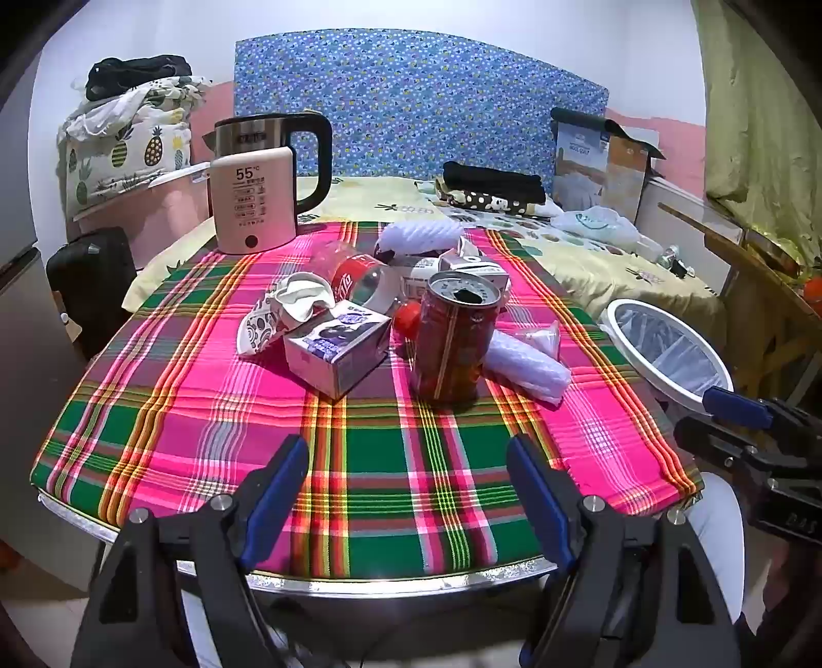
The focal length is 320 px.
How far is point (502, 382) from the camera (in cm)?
25.4
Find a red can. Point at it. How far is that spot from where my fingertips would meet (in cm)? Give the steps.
Where the fingertips would meet: pixel (405, 436), depth ≈ 13.1 cm
Red can: pixel (461, 304), depth ≈ 18.0 cm
Ahead = object depth - fingertip depth = 18.0 - 13.1 = 4.9 cm
Right of the fingertips ≈ 3.2 cm
Down from the fingertips ≈ -6.3 cm
Distance = √(ahead² + right² + down²) = √(4.9² + 3.2² + (-6.3)²) = 8.6 cm
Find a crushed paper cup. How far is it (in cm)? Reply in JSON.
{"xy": [301, 293], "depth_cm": 22.1}
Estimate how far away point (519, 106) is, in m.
1.150
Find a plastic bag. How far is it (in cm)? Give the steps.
Position in the image: (509, 355)
Edge pixels: (516, 384), (537, 349)
Span in the image = √((537 - 516)² + (384 - 349)²) = 41 px
True span ≈ 3.2 cm
Depth = focal length · true span / span in the image = 320 · 3.2 / 41 = 25.0 cm
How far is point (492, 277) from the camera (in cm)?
25.6
